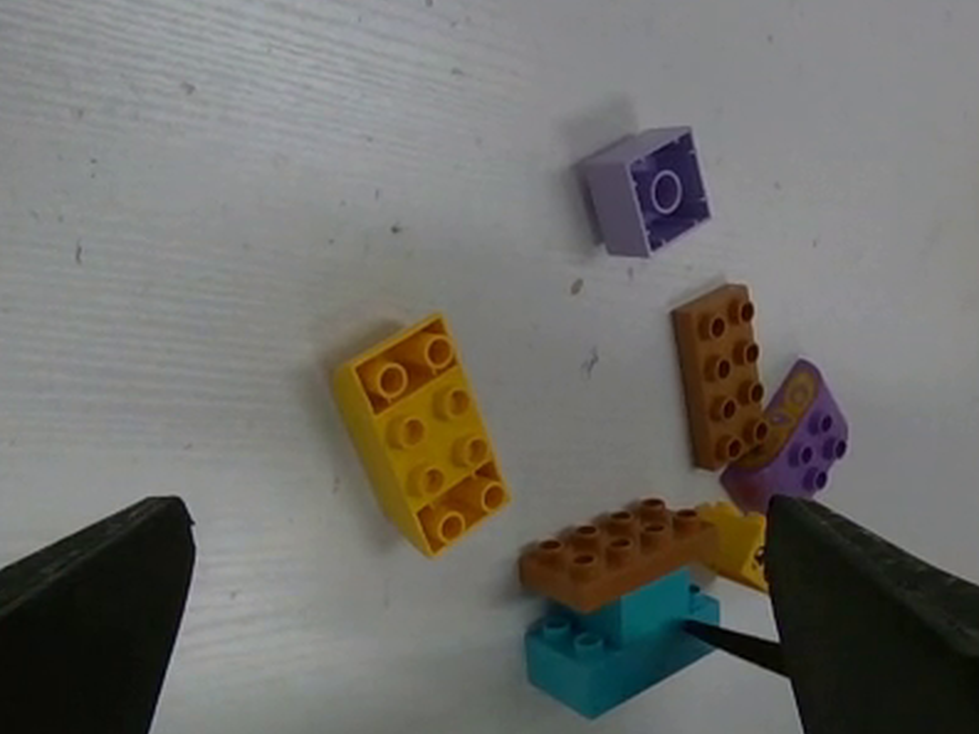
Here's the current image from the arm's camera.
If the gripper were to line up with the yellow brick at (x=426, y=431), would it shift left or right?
Going by the photo, left.

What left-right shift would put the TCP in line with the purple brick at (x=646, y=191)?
It's 0.049m right.

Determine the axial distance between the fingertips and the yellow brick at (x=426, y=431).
Approximately 0.079m.

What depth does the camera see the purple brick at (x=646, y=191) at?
0.299m.

